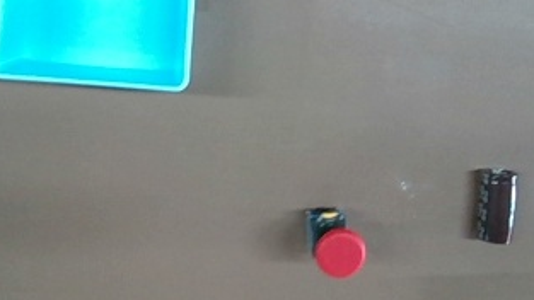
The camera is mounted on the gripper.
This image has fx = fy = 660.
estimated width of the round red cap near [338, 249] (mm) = 40
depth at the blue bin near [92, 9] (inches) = 21
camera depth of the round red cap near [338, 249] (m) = 0.50
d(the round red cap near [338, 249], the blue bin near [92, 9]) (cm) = 27
